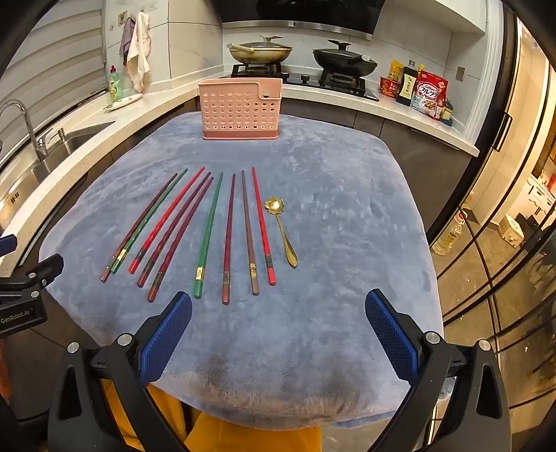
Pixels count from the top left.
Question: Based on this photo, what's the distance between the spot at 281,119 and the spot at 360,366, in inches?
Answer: 25.4 inches.

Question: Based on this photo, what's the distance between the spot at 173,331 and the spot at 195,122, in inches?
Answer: 25.3 inches.

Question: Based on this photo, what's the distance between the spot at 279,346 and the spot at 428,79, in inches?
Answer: 51.2 inches.

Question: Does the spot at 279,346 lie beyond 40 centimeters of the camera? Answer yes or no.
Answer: No.

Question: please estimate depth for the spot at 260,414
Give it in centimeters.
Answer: 15.3 centimeters.

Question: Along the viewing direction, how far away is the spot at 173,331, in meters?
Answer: 0.087 meters.

